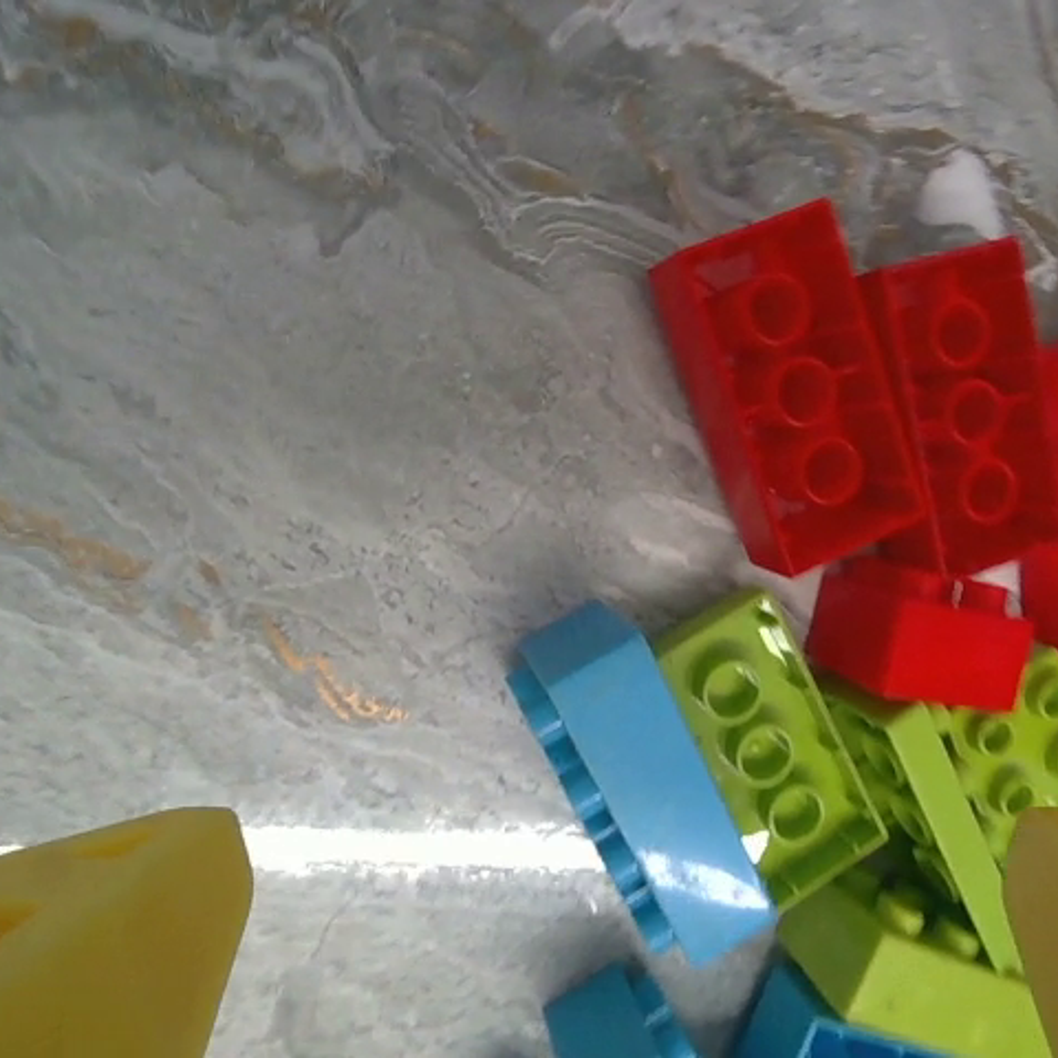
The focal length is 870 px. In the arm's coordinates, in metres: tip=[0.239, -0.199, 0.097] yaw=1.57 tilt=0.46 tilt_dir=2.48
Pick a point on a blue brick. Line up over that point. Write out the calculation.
Blue brick: pixel (635, 772)
Going straight down, the gripper lands at: (520, 698)
Gap right in the image ≈ 0.019 m
Gap up in the image ≈ -0.012 m
Image right, in the arm's axes = (cos(yaw), sin(yaw)) = (cos(1.57), sin(1.57)) = (0.001, 1.000)
Image up, in the arm's axes = (-sin(yaw), cos(yaw)) = (-1.000, 0.001)
Move = gap right * image right + gap up * image up = 0.019 * (0.001, 1.000) + (-0.012) * (-1.000, 0.001) = (0.012, 0.019) m
Target = tip + move = (0.239, -0.199) + (0.012, 0.019) = (0.251, -0.180) m
Distance to move = sqrt(0.012^2 + 0.019^2) = 0.022 m
Lined up to begin with (within 0.02 m)? 0.022 >= 0.02, so no
